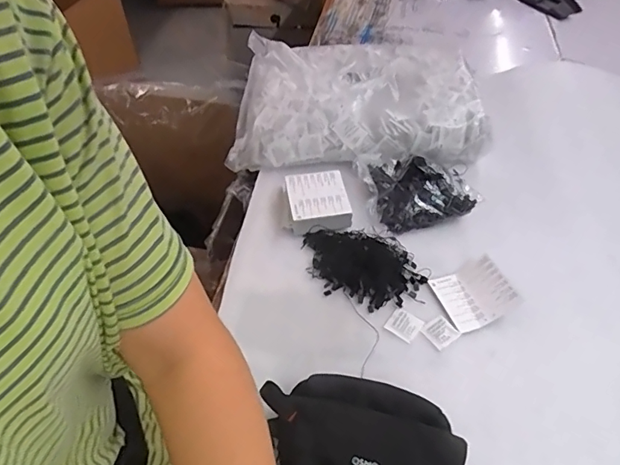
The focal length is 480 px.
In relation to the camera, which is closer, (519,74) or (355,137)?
(355,137)

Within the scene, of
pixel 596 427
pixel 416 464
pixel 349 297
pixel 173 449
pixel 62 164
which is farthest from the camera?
pixel 349 297

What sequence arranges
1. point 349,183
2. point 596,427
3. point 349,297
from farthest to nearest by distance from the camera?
point 349,183 → point 349,297 → point 596,427

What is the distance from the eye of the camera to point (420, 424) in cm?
49.3

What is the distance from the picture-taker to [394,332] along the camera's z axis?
24.46 inches

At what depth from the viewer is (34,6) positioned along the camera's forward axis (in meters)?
0.220

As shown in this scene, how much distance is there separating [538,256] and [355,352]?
3.275ft

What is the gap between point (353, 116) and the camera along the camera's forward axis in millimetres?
820

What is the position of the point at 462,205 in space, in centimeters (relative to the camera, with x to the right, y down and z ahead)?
(24.1, -4.3, 73.9)

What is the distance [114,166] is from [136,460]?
0.243 m

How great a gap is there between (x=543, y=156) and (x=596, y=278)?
380mm

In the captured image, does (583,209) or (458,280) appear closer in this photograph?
(458,280)

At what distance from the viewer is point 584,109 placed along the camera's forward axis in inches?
41.99

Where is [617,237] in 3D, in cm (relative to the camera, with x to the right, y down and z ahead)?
(80.8, 1.3, 120.5)

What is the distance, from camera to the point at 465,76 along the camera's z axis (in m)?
0.894

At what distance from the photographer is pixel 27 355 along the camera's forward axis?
0.726ft

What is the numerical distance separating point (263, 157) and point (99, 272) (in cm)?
60.8

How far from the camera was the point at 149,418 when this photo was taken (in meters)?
0.404

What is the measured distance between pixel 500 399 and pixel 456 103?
0.518 metres

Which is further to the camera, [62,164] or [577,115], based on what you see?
[577,115]

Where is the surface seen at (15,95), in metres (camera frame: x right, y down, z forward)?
(-0.125, -0.058, 0.210)

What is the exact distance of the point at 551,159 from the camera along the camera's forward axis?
1.229 meters

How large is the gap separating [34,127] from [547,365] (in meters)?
0.585
